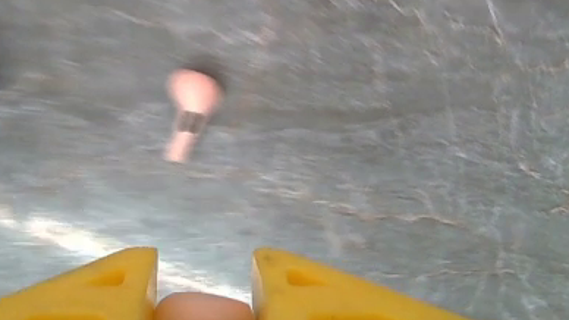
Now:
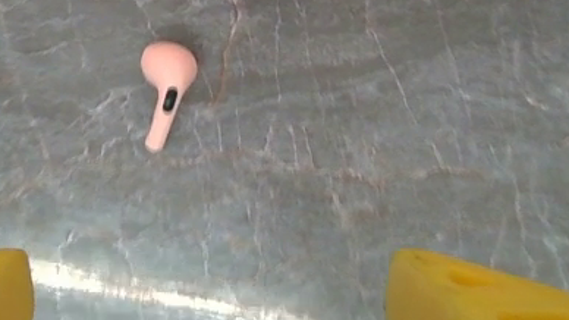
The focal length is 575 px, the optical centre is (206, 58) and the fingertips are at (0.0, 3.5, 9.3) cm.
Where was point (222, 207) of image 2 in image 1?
[229, 219]
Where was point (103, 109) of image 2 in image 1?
[135, 119]
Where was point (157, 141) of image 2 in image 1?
[179, 154]
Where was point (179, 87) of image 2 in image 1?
[198, 112]
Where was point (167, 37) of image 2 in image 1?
[197, 65]
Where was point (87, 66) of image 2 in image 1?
[126, 81]
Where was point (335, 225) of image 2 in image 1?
[327, 251]
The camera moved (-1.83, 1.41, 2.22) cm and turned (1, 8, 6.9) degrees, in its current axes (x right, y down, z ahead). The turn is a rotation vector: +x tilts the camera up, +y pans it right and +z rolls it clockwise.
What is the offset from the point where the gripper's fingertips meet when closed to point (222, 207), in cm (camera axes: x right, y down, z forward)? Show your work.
Match in image 1: (229, 219)
Lens distortion: small
With the camera's turn undone = (229, 219) rotated by (-1, -8, -6.9) degrees = (169, 231)
Disparity in x = 169 − 222 = -53 px
Pixels from centre = 169 − 206 = -37 px
Depth = (focal length × move right − pixels from centre × move ahead) / disparity = (575 × (-1.83) − (-37) × 2.22) / (-53) = (-1052.25 − (-82.14)) / (-53) = -970.11 / (-53) = 18.3 cm
Right of the camera = (x − centre x) × depth / focal length = (222 − 206) × 18.3 / 575 = 0.5 cm
Down from the camera = (y − centre y) × depth / focal length = (207 − 58) × 18.3 / 575 = 4.7 cm
Offset = (right, down, depth) − fingertips = (0.5, 4.7, 18.3) − (0.0, 3.5, 9.3) = (0.5, 1.2, 9.0) cm
Between the fingers? no
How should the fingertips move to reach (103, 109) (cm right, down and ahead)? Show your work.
Match in image 1: (135, 119)
Lens distortion: small
With the camera's turn undone = (135, 119) rotated by (-1, -8, -6.9) degrees = (60, 144)
Disparity in x = 60 − 103 = -43 px
Pixels from centre = 60 − 206 = -146 px
Depth = (focal length × move right − pixels from centre × move ahead) / disparity = (575 × (-1.83) − (-146) × 2.22) / (-43) = (-1052.25 − (-324.12)) / (-43) = -728.13 / (-43) = 16.9 cm
Right of the camera = (x − centre x) × depth / focal length = (103 − 206) × 16.9 / 575 = -3.0 cm
Down from the camera = (y − centre y) × depth / focal length = (109 − 58) × 16.9 / 575 = 1.5 cm
Offset = (right, down, depth) − fingertips = (-3.0, 1.5, 16.9) − (0.0, 3.5, 9.3) = (-3.0, -2.0, 7.6) cm
Between the fingers? no
